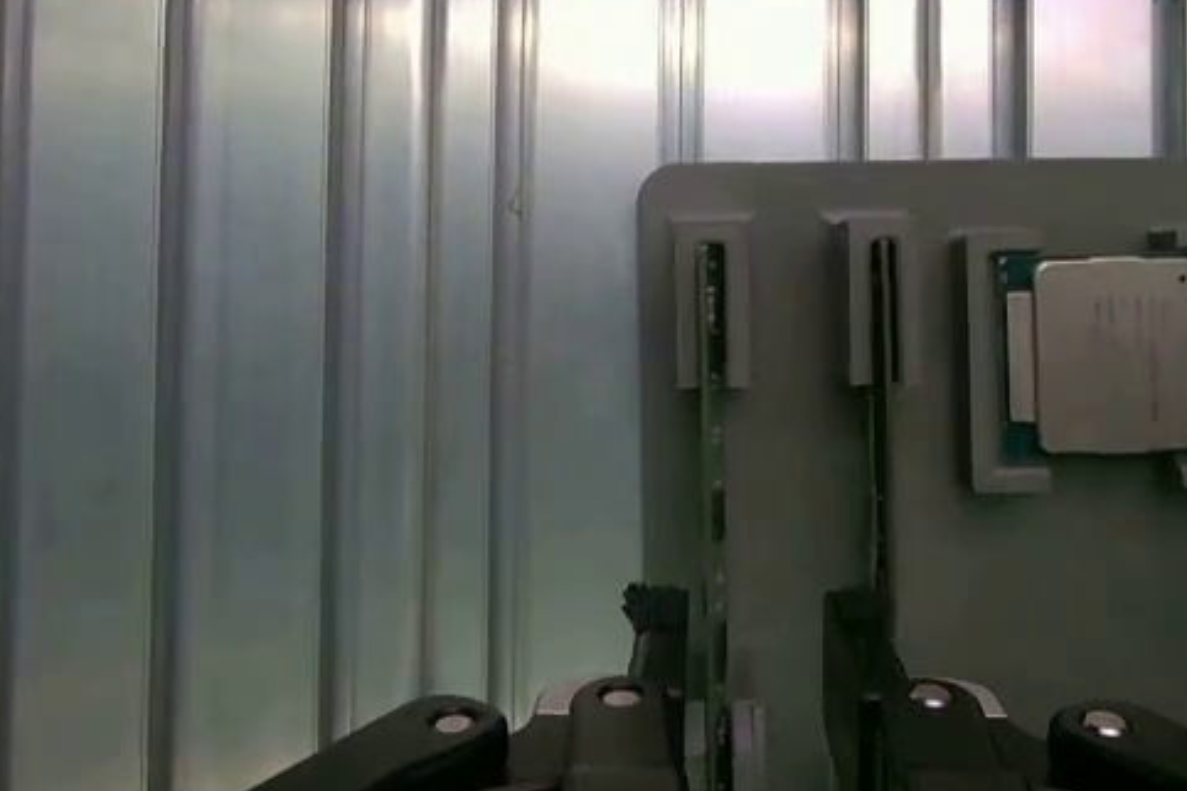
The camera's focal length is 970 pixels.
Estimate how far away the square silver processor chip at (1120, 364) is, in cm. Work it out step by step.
Real size ≈ 4.3 cm
Edge pixels: (1120, 257), (1120, 452)
Size in the image = 452 - 257 = 195 px
Distance = focal length · real size / size in the image = 970 · 4.3 / 195 = 21.4 cm
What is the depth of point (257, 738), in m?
0.23
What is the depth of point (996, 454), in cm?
21.4
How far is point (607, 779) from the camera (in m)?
0.09
